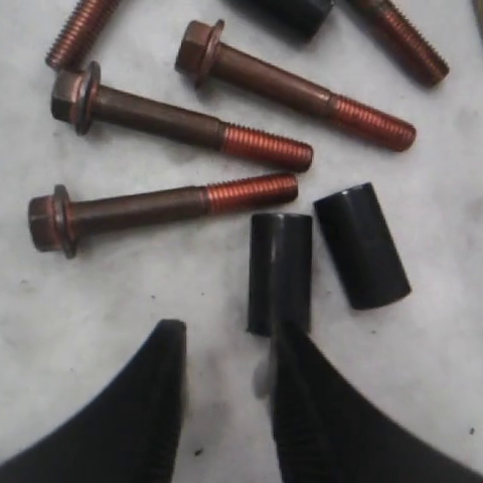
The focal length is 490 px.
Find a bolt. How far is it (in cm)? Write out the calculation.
Position in the image: (202, 57)
Opposite edges: (183, 39), (364, 138)
Apparent span = sqrt((364 - 183)**2 + (138 - 39)**2) = 206 px
Actual span ~ 6.1 cm
Depth = focal length * actual span / apparent span = 490 * 6.1 / 206 = 14.5 cm
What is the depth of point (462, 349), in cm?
15.1
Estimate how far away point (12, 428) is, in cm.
13.7
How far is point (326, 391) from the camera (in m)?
0.084
